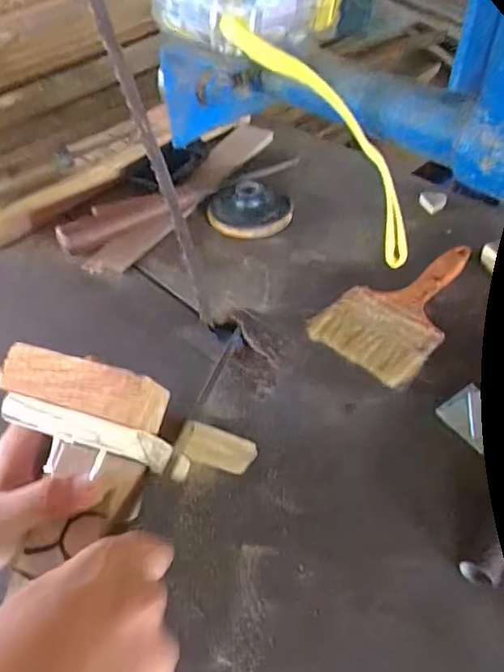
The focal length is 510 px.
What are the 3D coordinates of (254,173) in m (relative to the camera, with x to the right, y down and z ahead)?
(0.002, -0.188, 0.594)

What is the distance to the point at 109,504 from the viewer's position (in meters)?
0.267

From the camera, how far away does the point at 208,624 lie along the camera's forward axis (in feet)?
0.969

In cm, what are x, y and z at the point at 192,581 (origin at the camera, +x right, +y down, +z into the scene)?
(-3.6, 14.9, 31.1)

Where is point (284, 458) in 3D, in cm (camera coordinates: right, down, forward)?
(2.3, 8.7, 36.4)

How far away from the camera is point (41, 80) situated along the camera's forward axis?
4.377ft

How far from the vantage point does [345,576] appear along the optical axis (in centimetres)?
31.0

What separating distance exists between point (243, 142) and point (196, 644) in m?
0.560

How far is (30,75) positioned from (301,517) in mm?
1393

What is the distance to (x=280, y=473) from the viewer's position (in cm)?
35.7

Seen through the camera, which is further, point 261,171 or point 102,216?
point 261,171

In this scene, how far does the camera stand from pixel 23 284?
518mm

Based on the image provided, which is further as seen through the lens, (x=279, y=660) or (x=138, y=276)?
(x=138, y=276)

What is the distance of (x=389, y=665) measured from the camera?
280 millimetres

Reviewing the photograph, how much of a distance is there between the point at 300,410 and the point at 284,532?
0.095 m

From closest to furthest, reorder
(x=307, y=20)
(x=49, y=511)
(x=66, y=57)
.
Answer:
1. (x=307, y=20)
2. (x=49, y=511)
3. (x=66, y=57)

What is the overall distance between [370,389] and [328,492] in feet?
0.302

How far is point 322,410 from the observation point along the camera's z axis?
0.391 m

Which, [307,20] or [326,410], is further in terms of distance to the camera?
[326,410]

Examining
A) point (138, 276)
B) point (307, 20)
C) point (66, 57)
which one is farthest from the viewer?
point (66, 57)

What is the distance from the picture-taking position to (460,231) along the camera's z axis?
54.2 cm

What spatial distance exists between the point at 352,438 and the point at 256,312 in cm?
14.8

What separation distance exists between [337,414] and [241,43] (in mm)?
268
